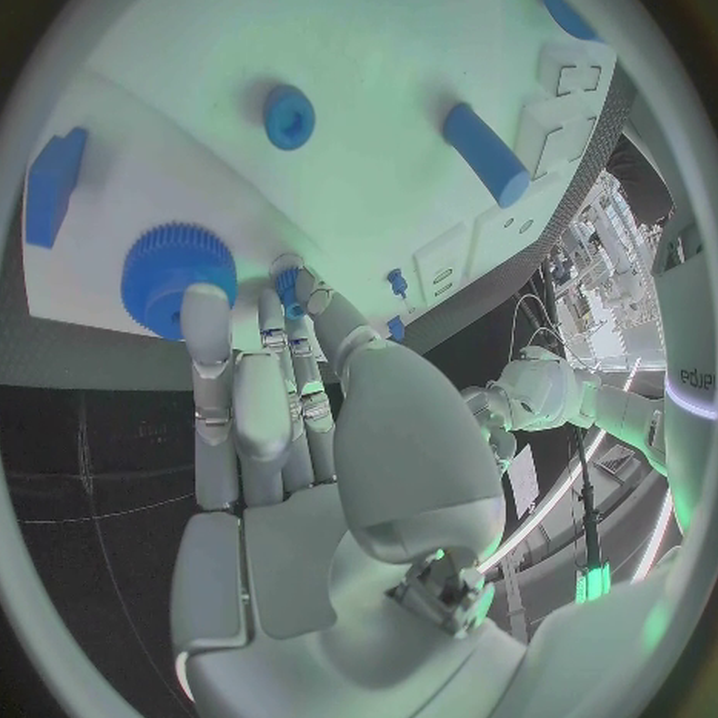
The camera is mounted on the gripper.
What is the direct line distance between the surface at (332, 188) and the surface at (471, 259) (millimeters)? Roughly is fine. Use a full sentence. The surface at (471, 259) lies at a distance from the surface at (332, 188) of about 187 millimeters.
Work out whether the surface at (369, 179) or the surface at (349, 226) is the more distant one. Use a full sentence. Checking the surface at (369, 179) against the surface at (349, 226), the farther from the camera turns out to be the surface at (349, 226).
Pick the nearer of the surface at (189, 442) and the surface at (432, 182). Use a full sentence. In the depth comparison of the surface at (189, 442) and the surface at (432, 182), the closer one is the surface at (432, 182).
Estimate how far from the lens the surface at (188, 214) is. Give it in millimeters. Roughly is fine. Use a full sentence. From where the picture was taken, the surface at (188, 214) is about 59 millimeters away.
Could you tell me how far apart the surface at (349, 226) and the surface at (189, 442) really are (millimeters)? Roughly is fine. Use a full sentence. The real-world distance between the surface at (349, 226) and the surface at (189, 442) is approximately 768 millimeters.
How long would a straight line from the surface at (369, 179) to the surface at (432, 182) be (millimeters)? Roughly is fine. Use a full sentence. The 3D distance between the surface at (369, 179) and the surface at (432, 182) comes to 42 millimeters.
